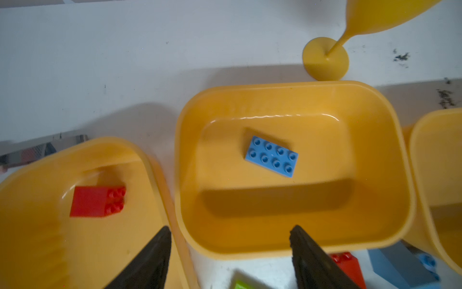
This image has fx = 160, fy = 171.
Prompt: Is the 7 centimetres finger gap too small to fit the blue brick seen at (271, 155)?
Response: no

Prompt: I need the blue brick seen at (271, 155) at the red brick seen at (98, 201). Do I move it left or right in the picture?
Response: left

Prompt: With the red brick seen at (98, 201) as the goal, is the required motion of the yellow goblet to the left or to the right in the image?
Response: left

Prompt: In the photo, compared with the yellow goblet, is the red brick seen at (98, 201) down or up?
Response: down

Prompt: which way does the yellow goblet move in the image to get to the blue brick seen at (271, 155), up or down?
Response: down

